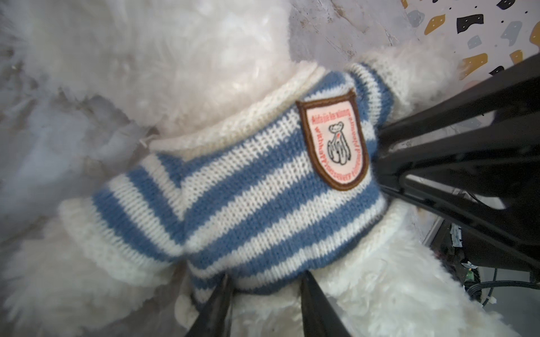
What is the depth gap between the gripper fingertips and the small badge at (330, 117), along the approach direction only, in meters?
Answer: 0.021
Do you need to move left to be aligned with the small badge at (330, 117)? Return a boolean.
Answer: False
